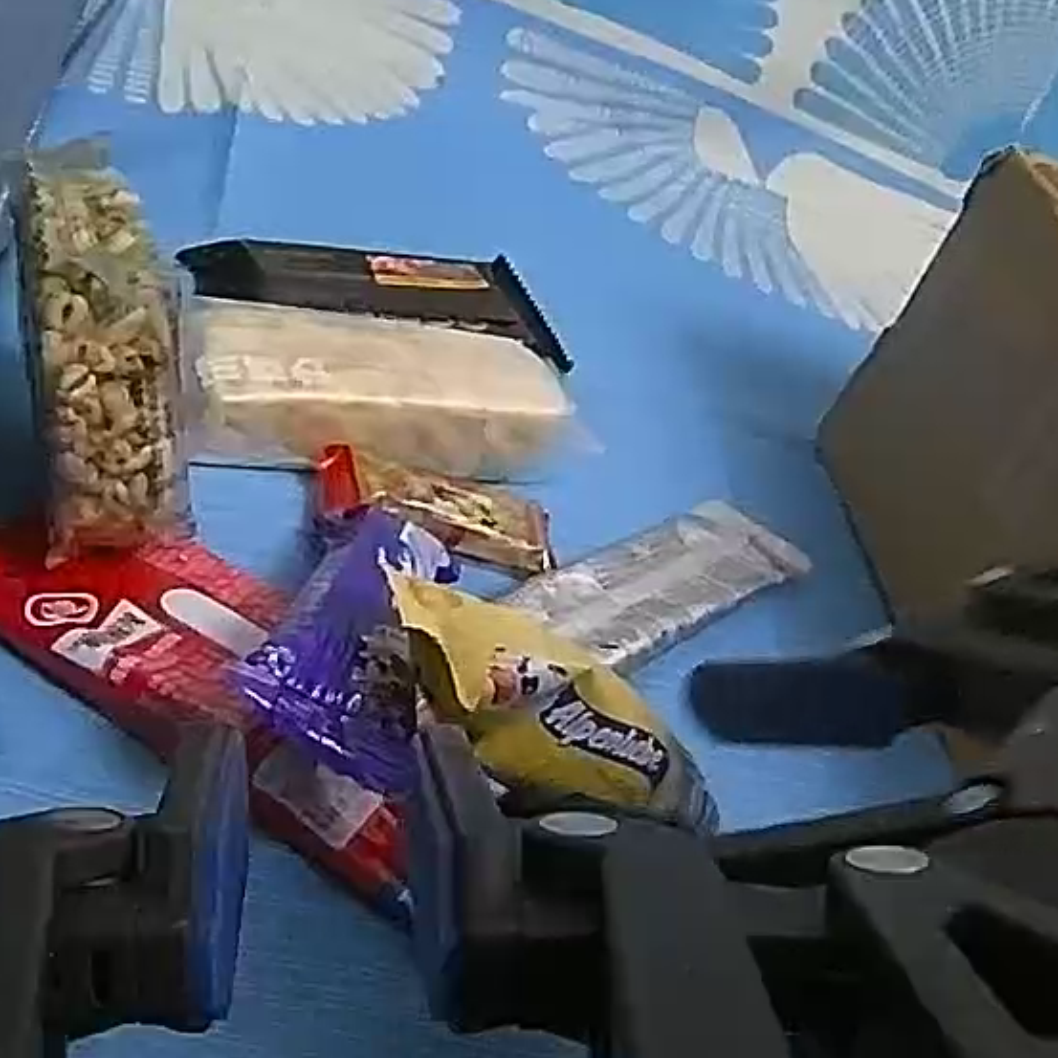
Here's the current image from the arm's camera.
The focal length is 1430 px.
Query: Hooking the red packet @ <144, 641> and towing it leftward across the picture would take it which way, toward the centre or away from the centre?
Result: away from the centre
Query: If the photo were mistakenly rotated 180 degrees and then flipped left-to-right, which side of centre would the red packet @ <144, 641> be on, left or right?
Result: left
